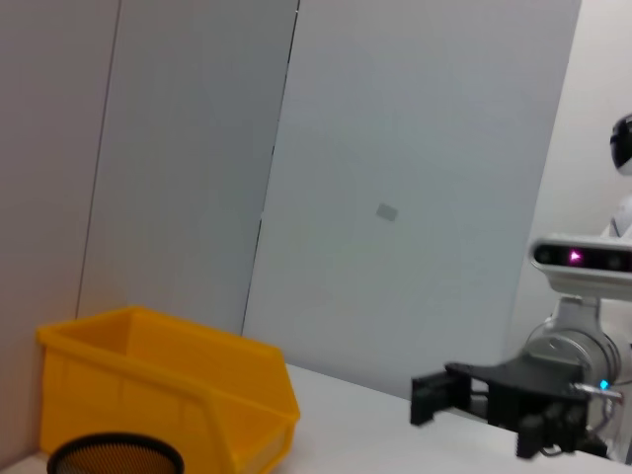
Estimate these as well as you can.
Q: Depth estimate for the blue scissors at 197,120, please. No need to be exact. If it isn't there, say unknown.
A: unknown
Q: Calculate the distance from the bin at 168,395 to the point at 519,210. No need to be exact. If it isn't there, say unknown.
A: approx. 59 cm
